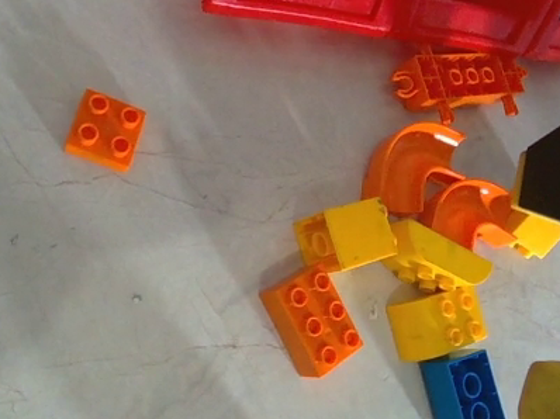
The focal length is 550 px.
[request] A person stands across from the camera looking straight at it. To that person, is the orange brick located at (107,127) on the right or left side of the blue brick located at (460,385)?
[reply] Right.
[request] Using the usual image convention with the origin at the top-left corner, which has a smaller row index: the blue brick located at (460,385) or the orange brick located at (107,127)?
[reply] The orange brick.
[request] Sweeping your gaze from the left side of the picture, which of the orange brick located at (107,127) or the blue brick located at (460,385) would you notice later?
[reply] The blue brick.
